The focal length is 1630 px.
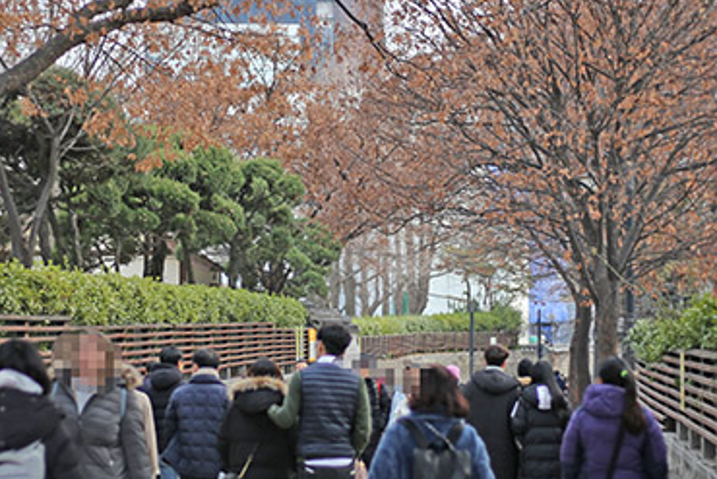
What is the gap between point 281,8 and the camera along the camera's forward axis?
72.6 ft

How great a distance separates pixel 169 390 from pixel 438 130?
17.6 m

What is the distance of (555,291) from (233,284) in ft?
56.9

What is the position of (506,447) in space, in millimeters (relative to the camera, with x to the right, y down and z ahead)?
(1449, 2031, 15952)

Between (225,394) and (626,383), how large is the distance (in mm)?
4030

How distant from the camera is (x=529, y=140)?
93.8 ft

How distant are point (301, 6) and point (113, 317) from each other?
880 cm

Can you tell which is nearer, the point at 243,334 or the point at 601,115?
the point at 601,115

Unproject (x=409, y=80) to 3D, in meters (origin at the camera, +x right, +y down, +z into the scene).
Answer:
(0.92, -2.87, 29.47)

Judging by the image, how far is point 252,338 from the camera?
4467cm

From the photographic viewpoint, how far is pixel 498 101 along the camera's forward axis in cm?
2893

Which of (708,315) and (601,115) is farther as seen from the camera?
(601,115)

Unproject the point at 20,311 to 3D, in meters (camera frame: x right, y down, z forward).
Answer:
(-4.53, 0.96, 21.63)

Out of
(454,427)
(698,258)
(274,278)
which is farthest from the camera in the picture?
(274,278)

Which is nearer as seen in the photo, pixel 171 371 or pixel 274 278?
pixel 171 371

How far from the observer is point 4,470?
6376mm

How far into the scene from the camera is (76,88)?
3175cm

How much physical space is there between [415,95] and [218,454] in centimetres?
1910

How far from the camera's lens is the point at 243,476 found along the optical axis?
442 inches

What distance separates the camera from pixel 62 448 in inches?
257

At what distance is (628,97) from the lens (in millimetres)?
26849

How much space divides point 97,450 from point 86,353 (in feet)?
1.83

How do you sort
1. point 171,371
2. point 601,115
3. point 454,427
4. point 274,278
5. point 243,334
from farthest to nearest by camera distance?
point 274,278 → point 243,334 → point 601,115 → point 171,371 → point 454,427
